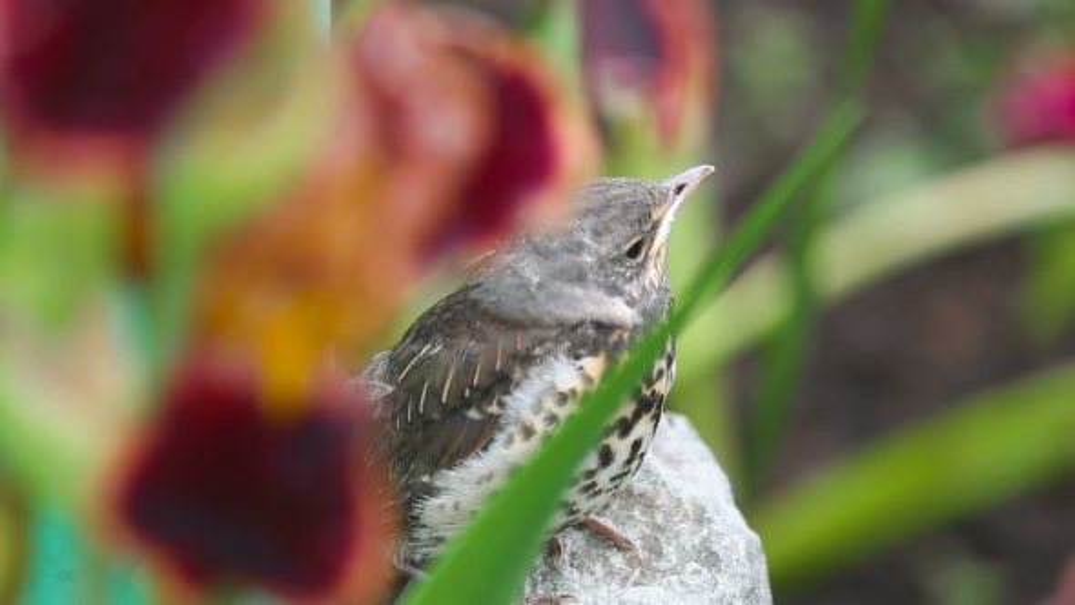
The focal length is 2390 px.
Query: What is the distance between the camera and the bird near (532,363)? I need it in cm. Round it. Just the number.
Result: 70
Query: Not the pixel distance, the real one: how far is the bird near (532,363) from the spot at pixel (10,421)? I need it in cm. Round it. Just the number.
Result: 24
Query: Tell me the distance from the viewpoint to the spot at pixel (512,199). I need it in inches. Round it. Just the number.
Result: 27
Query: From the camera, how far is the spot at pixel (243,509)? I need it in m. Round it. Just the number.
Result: 0.53
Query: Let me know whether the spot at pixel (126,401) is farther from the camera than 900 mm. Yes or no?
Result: no
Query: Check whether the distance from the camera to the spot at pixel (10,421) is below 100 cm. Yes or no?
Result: yes
